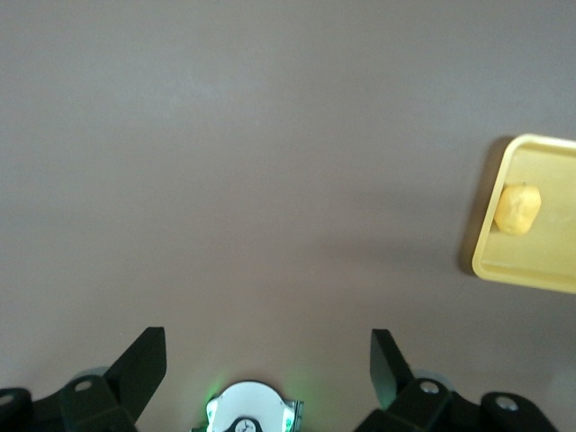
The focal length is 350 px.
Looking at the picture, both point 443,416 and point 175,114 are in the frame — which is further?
point 175,114

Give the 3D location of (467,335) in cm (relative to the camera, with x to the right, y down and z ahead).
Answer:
(34.5, 22.5, 67.7)

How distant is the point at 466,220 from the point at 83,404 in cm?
65.3

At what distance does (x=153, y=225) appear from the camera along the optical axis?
657mm

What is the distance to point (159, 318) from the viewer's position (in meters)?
0.700

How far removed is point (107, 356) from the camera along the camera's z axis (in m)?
0.726

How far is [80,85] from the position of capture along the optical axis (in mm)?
606

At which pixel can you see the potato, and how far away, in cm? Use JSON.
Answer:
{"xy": [518, 207], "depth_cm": 59.1}

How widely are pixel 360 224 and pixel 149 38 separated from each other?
1.591 ft

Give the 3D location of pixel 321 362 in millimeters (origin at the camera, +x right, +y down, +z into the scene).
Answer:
(63, 289, 705)

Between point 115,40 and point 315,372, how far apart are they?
0.718m

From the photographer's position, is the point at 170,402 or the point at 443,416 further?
the point at 170,402

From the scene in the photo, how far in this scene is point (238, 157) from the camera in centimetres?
62.1

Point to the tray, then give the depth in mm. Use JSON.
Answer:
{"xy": [531, 270], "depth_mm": 640}

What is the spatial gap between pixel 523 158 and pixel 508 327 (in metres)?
0.322

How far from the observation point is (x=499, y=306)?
66.0 cm

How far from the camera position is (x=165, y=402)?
74.6cm

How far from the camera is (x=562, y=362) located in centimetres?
67.9
